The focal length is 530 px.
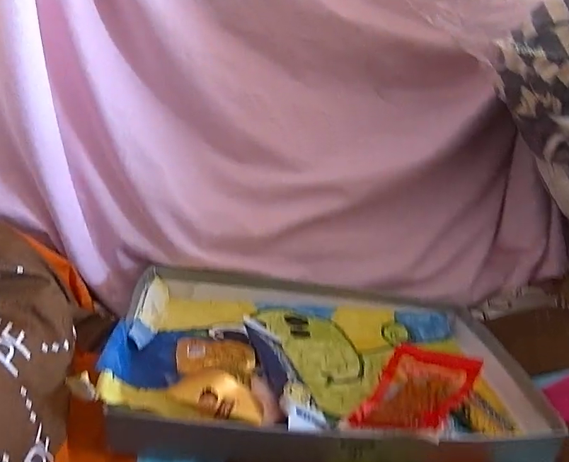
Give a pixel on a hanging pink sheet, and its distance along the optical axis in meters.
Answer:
(190, 73), 0.549 meters

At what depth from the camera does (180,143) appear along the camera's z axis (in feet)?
1.802

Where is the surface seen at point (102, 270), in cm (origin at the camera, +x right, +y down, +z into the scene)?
(-18.4, 3.6, 51.4)

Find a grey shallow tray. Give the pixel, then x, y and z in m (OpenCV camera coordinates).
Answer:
(324, 438), at (0.027, 0.131, 0.320)

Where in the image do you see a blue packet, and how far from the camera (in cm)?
(126,353), 38.8 cm

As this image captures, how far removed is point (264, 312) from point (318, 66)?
295 mm

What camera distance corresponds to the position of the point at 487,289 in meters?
0.641

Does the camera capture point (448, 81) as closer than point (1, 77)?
No

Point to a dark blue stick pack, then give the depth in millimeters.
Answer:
(274, 367), 399 millimeters

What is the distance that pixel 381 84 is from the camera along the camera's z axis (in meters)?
0.639

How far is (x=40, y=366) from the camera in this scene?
32.0cm

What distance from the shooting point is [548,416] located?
387 mm

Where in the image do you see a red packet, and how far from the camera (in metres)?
(420, 392), 0.397 metres

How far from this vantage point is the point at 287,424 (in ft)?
1.116

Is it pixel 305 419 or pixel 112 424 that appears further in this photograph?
pixel 305 419

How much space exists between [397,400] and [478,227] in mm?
362

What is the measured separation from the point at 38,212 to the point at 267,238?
238 mm

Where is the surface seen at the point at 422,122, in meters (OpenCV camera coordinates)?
(0.172, -0.141, 0.642)

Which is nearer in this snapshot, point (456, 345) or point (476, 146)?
point (456, 345)

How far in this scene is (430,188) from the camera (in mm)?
645

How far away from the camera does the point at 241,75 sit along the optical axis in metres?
0.574

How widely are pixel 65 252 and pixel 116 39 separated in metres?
0.241
